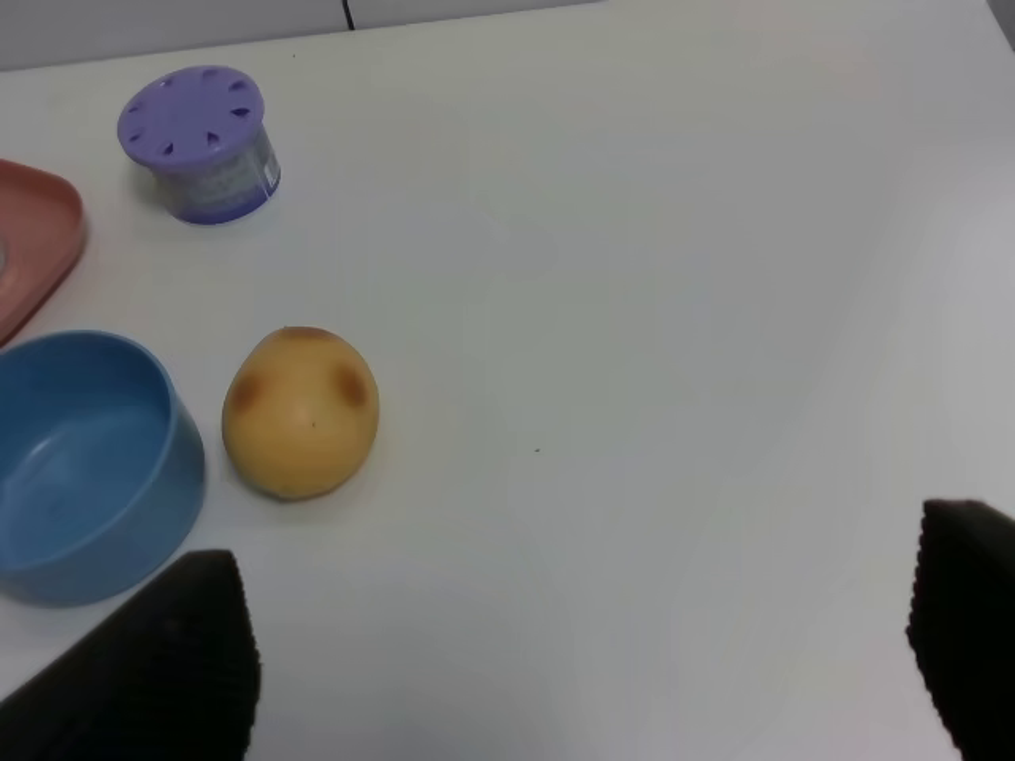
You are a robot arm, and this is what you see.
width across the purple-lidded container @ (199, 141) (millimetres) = 68
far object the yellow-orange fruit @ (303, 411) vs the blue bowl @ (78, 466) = blue bowl
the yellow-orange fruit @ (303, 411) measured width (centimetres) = 6
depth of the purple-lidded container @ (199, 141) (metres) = 0.49
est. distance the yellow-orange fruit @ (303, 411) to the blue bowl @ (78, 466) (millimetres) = 135
